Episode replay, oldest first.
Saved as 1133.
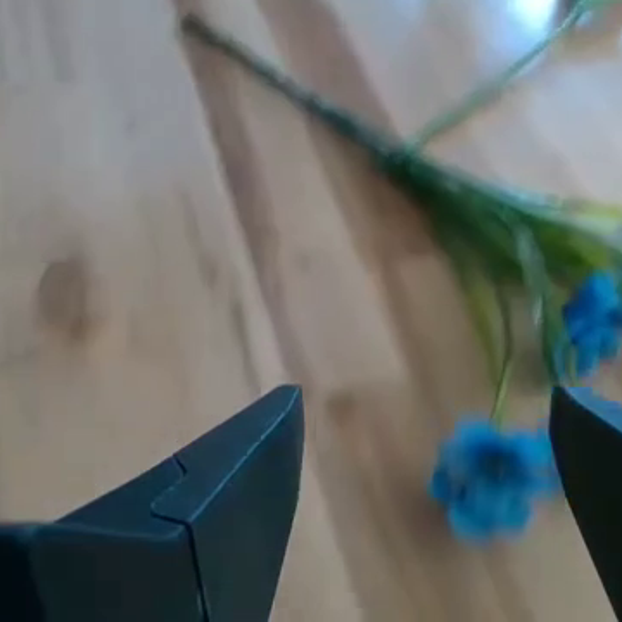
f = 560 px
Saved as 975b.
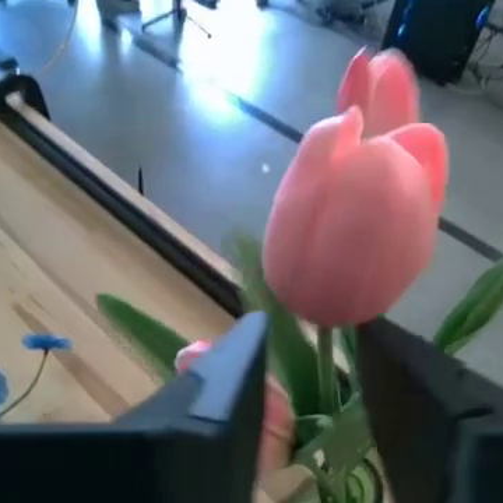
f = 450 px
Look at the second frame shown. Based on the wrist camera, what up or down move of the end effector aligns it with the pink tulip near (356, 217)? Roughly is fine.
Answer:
Shift 3 cm up to line up.
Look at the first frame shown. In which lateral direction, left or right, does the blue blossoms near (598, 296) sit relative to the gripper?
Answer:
I'm going with right.
